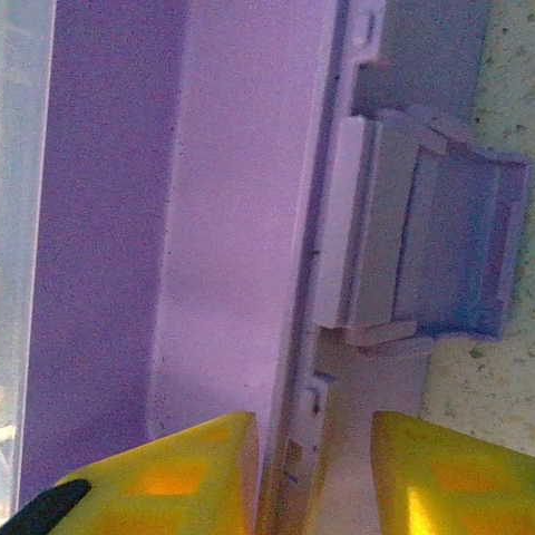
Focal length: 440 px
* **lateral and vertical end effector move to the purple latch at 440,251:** right 30 mm, up 30 mm
